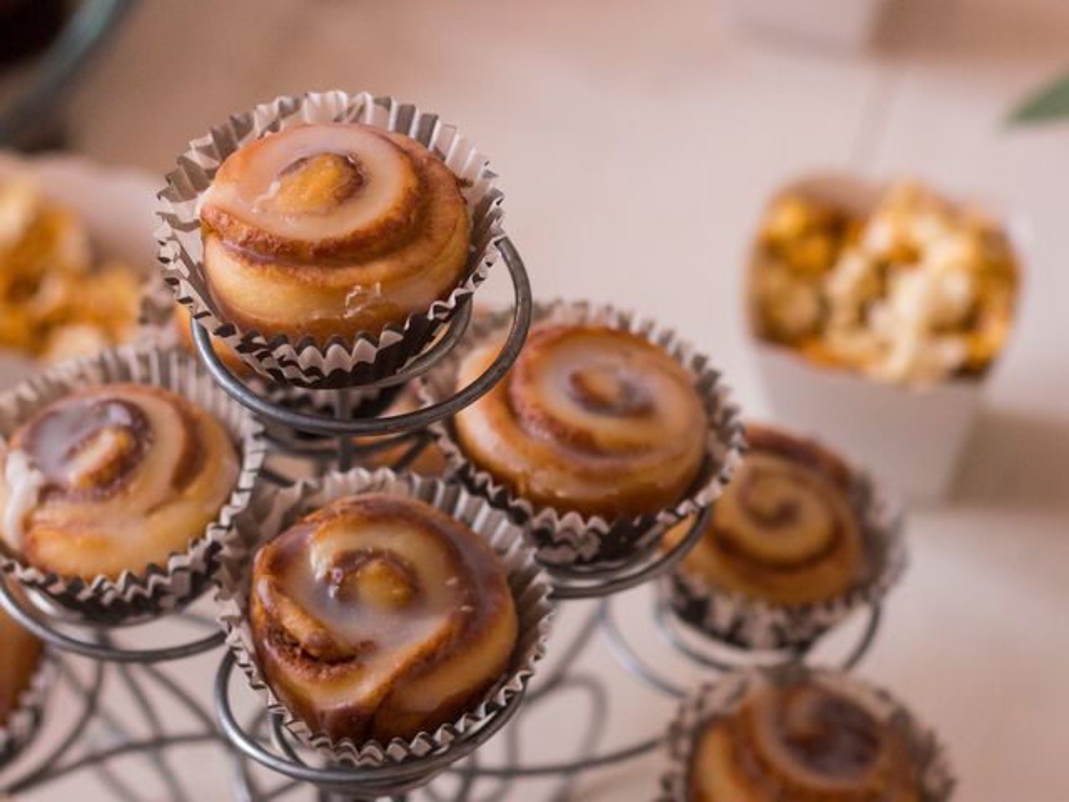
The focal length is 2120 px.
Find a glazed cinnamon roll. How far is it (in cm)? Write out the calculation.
Position in the image: (379, 619)
Endpoints: (249, 605), (516, 629)
Size in the image = √((516 − 249)² + (629 − 605)²) = 268 px
True size ≈ 5.1 cm
Distance from the camera = focal length × true size / size in the image = 2120 × 5.1 / 268 = 40.3 cm
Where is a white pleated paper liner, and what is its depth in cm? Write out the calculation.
Position in the image: (333, 351)
Endpoints: (162, 258), (500, 214)
Size in the image = √((500 − 162)² + (258 − 214)²) = 341 px
True size ≈ 6.6 cm
Distance from the camera = focal length × true size / size in the image = 2120 × 6.6 / 341 = 41.0 cm
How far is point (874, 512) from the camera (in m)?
0.58
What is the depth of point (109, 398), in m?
0.45
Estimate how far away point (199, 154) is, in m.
0.42
